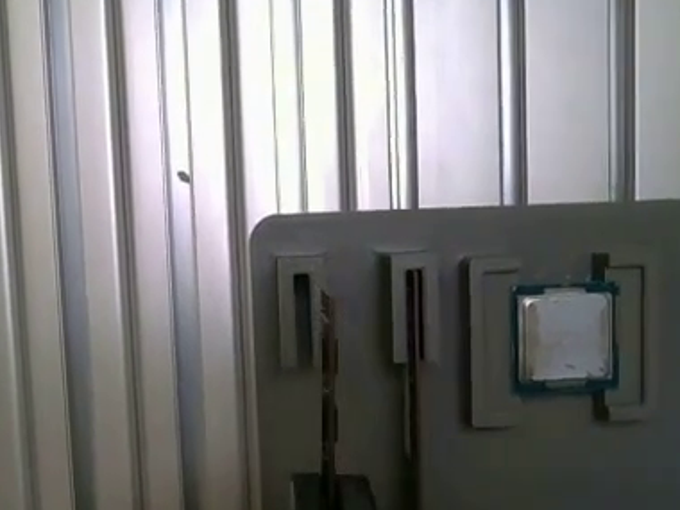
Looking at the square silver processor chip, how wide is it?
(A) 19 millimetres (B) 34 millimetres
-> B
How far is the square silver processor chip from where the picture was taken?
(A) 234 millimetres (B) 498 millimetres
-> A
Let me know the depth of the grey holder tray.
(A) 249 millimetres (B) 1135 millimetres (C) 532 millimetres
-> A
